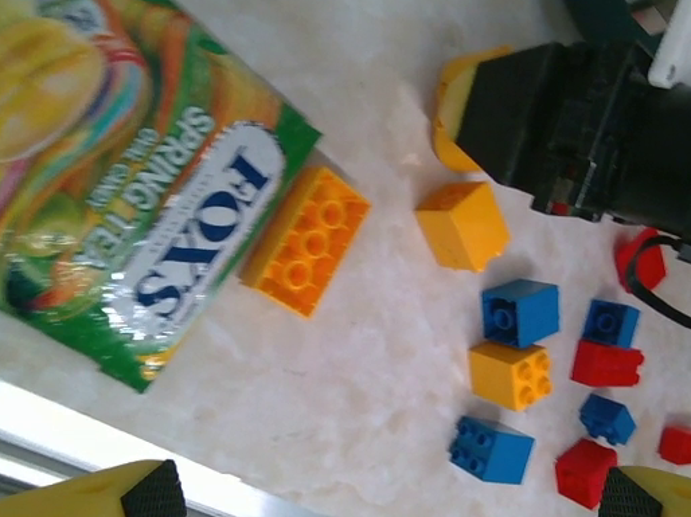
- If this image were mirrored left-to-right, would the blue lego @ x=491, y=451 then be to the left or right of the blue brick @ x=606, y=418?
- right
- Which way could the blue brick @ x=606, y=418 slide in the image and risk hitting the blue lego @ x=491, y=451, left or right?
- left
- To drag the red lego @ x=582, y=466 toward the centre of the photo, which way should it be pulled, left or right?
- left
- Would panning the wrist camera slightly right bring the red lego @ x=582, y=466 nearer the image centre?
- yes
